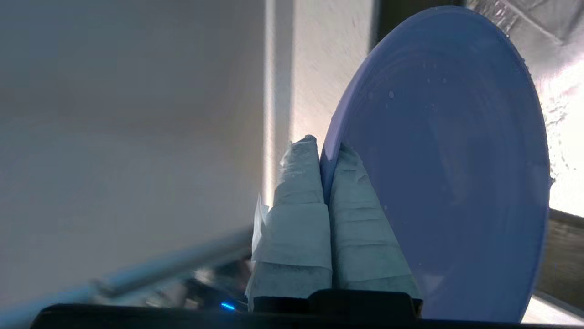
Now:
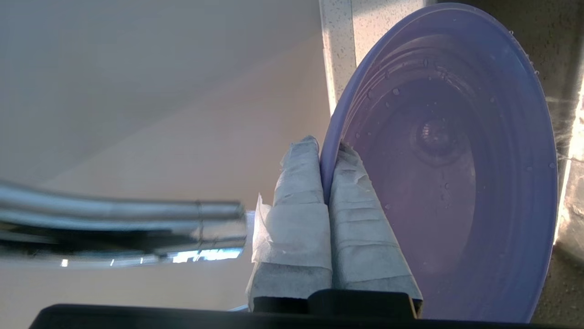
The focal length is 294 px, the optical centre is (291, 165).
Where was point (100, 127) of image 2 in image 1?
out of view
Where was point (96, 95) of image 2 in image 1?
out of view
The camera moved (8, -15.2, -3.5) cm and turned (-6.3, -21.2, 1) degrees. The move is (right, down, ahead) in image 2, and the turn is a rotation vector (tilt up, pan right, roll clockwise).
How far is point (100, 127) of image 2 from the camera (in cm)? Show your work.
Match in image 1: out of view, so can't triangulate
Depth by eye ≈ 42.4 cm
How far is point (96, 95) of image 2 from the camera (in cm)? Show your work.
Match in image 1: out of view, so can't triangulate
Depth by eye ≈ 41.3 cm
